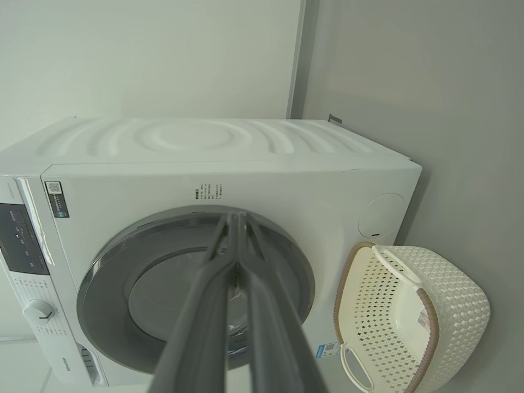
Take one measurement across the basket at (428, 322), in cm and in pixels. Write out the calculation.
True size: about 28.0 cm
Endpoints: (334, 314), (484, 328)
Size in pixels = sqrt((484 - 334)^2 + (328 - 314)^2) = 151 px
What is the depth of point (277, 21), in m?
0.888
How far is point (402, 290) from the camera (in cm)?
59.2
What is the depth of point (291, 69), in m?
0.961
